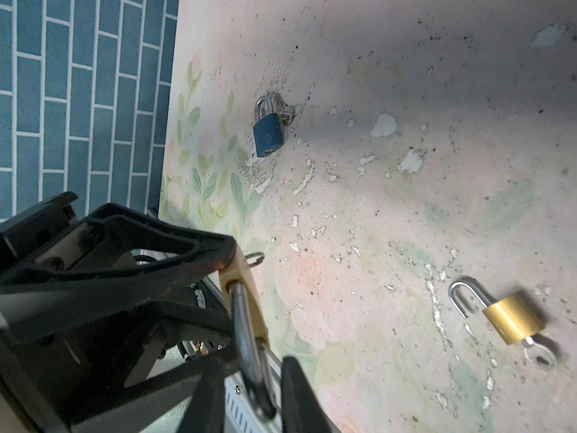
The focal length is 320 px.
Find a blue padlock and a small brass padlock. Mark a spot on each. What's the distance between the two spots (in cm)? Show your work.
Blue padlock: at (273, 111), depth ~ 35.8 cm
Small brass padlock: at (511, 316), depth ~ 17.6 cm
Offset across the image ~ 18.6 cm
Depth offset = 35.8 - 17.6 = 18.2 cm
Total distance = sqrt(offset across the image**2 + depth offset**2) = sqrt(18.6**2 + 18.2**2) = 26.0 cm
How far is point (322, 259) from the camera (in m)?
0.303
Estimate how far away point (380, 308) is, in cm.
25.3
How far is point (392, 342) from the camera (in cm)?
24.4
